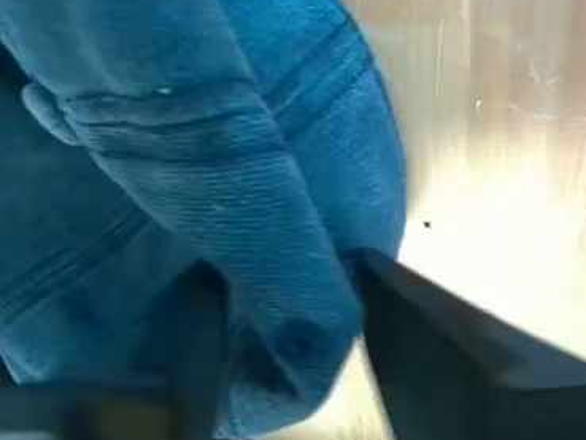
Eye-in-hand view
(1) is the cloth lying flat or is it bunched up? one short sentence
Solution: it's bunched up and folded over itself.
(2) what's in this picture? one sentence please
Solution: a close-up of some blue fabric with seams, bunched up on a shiny light wooden-looking surface, with blurry dark gripper parts along the bottom.
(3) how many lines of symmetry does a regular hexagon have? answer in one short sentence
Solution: a regular hexagon has six lines of symmetry.
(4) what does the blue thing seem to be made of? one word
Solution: fabric
